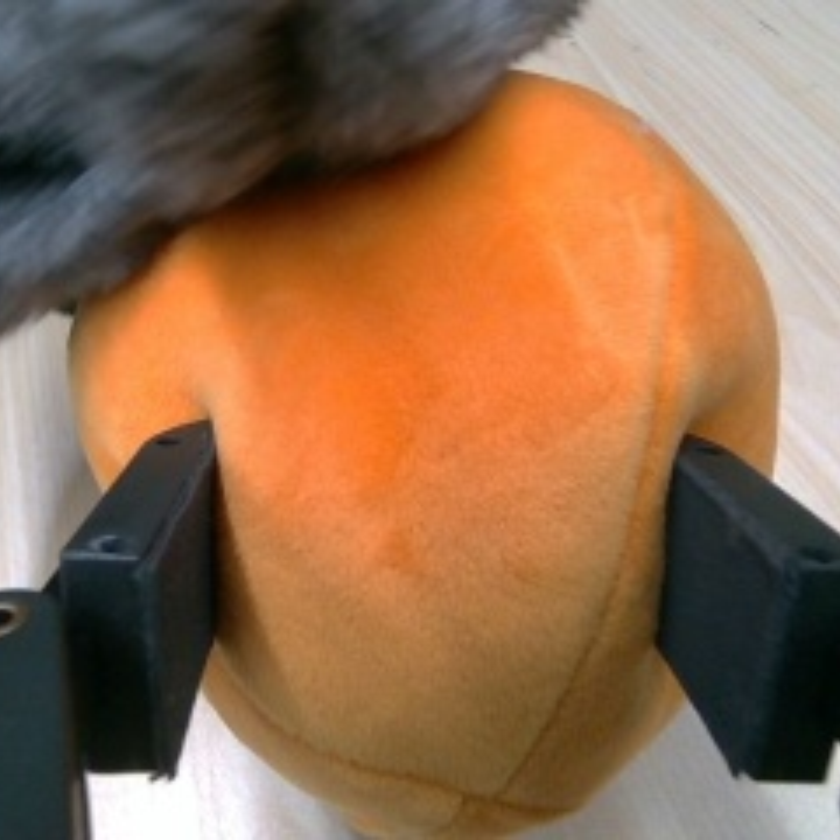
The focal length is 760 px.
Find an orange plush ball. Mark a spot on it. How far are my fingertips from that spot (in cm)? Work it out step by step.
Where the fingertips would meet: pixel (413, 464), depth ≈ 11.2 cm
Orange plush ball: pixel (435, 470), depth ≈ 8.1 cm
Forward = object depth − fingertip depth = 8.1 − 11.2 = -3.1 cm
Right of the fingertips ≈ 0.0 cm
Down from the fingertips ≈ -0.1 cm
Distance = √(forward² + right² + down²) = √((-3.1)² + 0.0² + (-0.1)²) = 3.1 cm
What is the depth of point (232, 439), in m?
0.09
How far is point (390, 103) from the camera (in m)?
0.10
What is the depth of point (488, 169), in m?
0.09
